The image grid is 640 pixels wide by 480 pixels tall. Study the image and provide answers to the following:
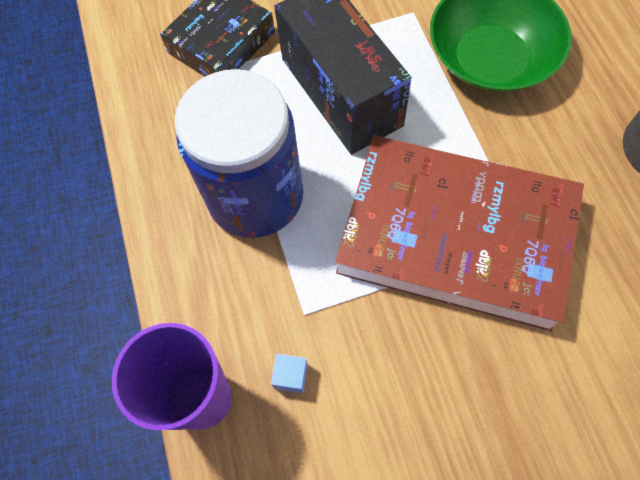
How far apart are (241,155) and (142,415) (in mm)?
187

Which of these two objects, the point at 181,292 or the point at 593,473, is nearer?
the point at 593,473

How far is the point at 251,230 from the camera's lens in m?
0.520

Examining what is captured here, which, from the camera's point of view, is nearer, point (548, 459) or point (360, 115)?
point (548, 459)

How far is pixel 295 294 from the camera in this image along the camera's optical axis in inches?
20.60

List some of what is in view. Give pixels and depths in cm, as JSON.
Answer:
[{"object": "box", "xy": [218, 34], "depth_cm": 59.6}, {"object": "bowl", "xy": [501, 41], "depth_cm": 61.1}]

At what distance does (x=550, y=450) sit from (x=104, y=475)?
86.8 centimetres

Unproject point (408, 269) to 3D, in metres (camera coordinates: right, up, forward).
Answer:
(0.072, -0.024, 0.495)

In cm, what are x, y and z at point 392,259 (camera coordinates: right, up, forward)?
(6.0, -1.6, 49.9)

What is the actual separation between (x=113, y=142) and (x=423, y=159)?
0.297 m

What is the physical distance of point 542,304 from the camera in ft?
1.573

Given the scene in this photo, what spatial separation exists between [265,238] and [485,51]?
29.2 cm

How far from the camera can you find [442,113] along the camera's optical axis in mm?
584

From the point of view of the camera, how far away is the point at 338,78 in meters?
0.511

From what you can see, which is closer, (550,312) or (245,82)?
(245,82)

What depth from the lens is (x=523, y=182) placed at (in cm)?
52.1

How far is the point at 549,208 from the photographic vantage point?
511mm

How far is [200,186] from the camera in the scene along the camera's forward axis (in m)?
0.470
